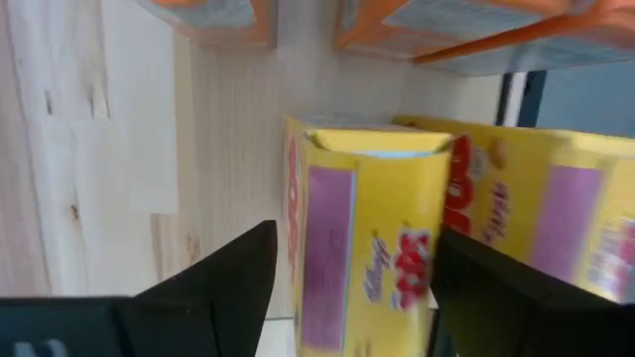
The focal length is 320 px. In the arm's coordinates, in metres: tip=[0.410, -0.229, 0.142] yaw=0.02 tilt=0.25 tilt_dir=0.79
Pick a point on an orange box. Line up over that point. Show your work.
Orange box: at (389, 29)
Going straight down, the gripper lands at: (350, 235)
Offset right in the picture ≈ 0.019 m
Offset up in the picture ≈ 0.072 m
Picture right, in the arm's axes = (cos(yaw), sin(yaw)) = (cos(0.02), sin(0.02)) = (1.000, 0.020)
Picture up, in the arm's axes = (-sin(yaw), cos(yaw)) = (-0.020, 1.000)
Move = offset right * picture right + offset up * picture up = 0.019 * (1.000, 0.020) + 0.072 * (-0.020, 1.000) = (0.018, 0.072) m
Goal = tip + move = (0.410, -0.229) + (0.018, 0.072) = (0.428, -0.157) m
Distance to move = sqrt(0.018^2 + 0.072^2) = 0.074 m
Lined up to begin with (within 0.02 m)? 0.074 >= 0.02, so no
